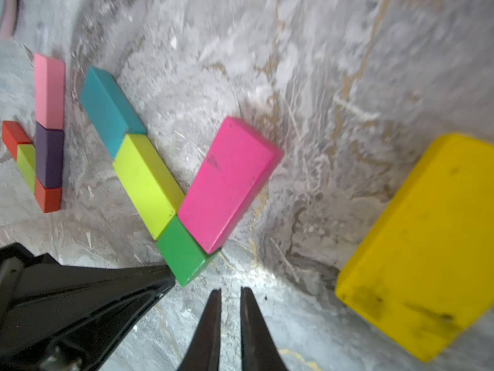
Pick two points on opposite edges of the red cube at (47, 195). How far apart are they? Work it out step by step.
True size ≈ 3.2 cm
Endpoints: (34, 195), (61, 196)
Apparent size = √((61 − 34)² + (196 − 195)²) = 27 px
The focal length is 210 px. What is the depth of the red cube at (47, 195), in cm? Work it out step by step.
Depth = focal length × true size / apparent size = 210 × 3.2 / 27 = 24.9 cm
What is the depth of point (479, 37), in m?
0.06
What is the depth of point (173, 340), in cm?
16.1
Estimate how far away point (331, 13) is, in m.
0.08
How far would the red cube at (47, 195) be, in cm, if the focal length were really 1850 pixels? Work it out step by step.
Depth = focal length × true size / apparent size = 1850 × 3.2 / 27 = 219.3 cm
